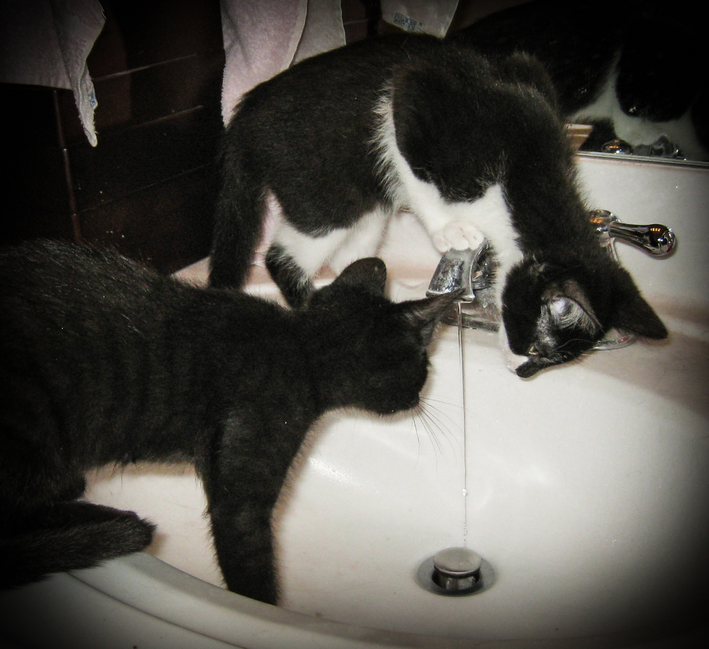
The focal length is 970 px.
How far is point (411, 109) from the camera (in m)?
0.908
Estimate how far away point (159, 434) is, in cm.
73.8
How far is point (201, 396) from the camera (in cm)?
73.3
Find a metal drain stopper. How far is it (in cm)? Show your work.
Location: (455, 573)
Edge pixels: (416, 573), (493, 573)
Size in the image = 493 - 416 = 77 px
Real size ≈ 6.3 cm
Depth = focal length * real size / size in the image = 970 * 6.3 / 77 = 79.4 cm
